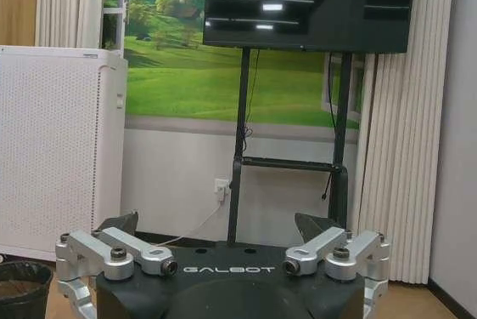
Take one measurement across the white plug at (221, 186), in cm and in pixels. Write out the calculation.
Physical size ≈ 13.3 cm
Edge pixels: (220, 201), (222, 179)
Size in the image = √((222 - 220)² + (201 - 179)²) = 22 px
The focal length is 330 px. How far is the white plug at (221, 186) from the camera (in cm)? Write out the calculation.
Distance from the camera = focal length × physical size / size in the image = 330 × 13.3 / 22 = 199.5 cm
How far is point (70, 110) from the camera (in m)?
1.521
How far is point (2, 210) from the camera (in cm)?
161.1
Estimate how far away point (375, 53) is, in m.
1.569
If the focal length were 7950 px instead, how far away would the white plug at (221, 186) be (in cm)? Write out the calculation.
Distance from the camera = focal length × physical size / size in the image = 7950 × 13.3 / 22 = 4806.1 cm
